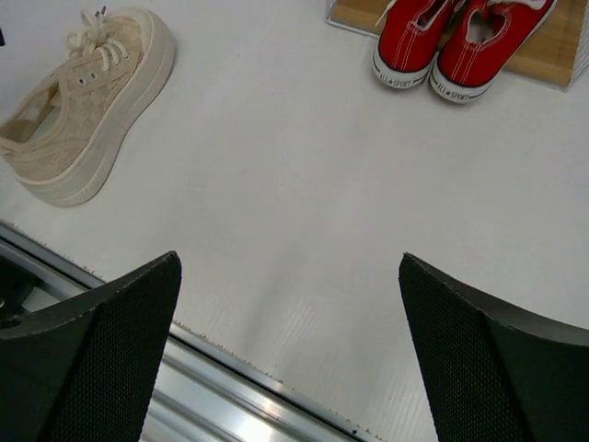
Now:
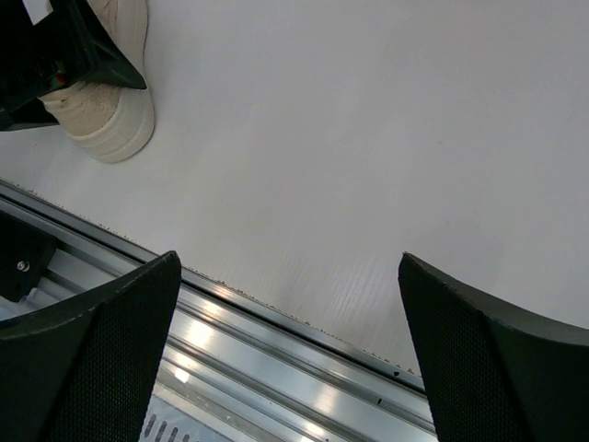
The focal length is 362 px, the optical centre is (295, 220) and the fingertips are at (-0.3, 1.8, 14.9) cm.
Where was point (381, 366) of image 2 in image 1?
[341, 423]
